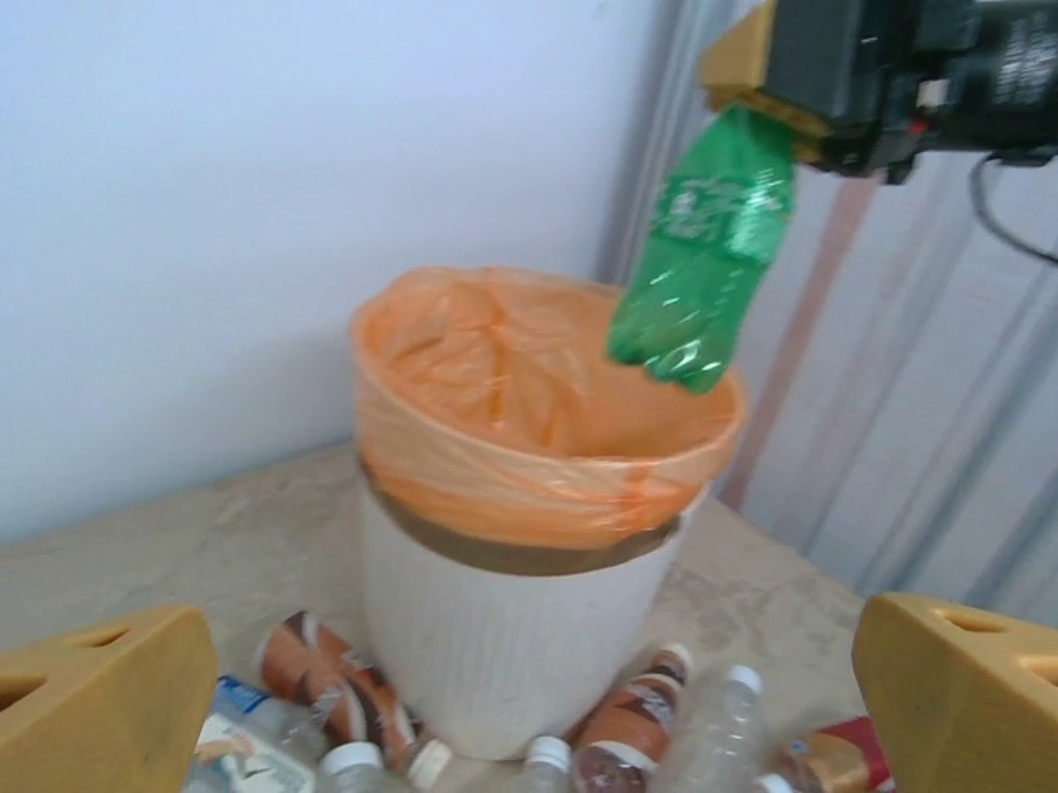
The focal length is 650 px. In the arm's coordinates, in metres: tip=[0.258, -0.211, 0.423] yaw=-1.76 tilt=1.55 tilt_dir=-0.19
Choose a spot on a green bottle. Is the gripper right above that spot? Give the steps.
Green bottle: pixel (724, 199)
Spot straight below the gripper: below the picture
Gap right in the picture ≈ 0.083 m
Gap up in the picture ≈ 0.229 m
Picture right, in the arm's axes = (cos(yaw), sin(yaw)) = (cos(-1.76), sin(-1.76)) = (-0.188, -0.982)
Picture up, in the arm's axes = (-sin(yaw), cos(yaw)) = (0.982, -0.188)
Move = gap right × picture right + gap up × picture up = 0.083 × (-0.188, -0.982) + 0.229 × (0.982, -0.188) = (0.209, -0.125) m
Goal = tip + move = (0.258, -0.211) + (0.209, -0.125) = (0.467, -0.336) m
Length of the move = √(0.209² + (-0.125)²) = 0.244 m
Lined up (within 0.02 m)? 0.244 ≥ 0.02, so no
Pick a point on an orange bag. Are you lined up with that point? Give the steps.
Orange bag: pixel (556, 474)
Spot straight below the gripper: below the picture
Gap right in the picture ≈ 0.034 m
Gap up in the picture ≈ 0.209 m
Picture right, in the arm's axes = (cos(yaw), sin(yaw)) = (cos(-1.76), sin(-1.76)) = (-0.188, -0.982)
Picture up, in the arm's axes = (-sin(yaw), cos(yaw)) = (0.982, -0.188)
Move = gap right × picture right + gap up × picture up = 0.034 × (-0.188, -0.982) + 0.209 × (0.982, -0.188) = (0.199, -0.073) m
Goal = tip + move = (0.258, -0.211) + (0.199, -0.073) = (0.457, -0.284) m
Length of the move = √(0.199² + (-0.073)²) = 0.212 m
Lined up (within 0.02 m)? 0.212 ≥ 0.02, so no
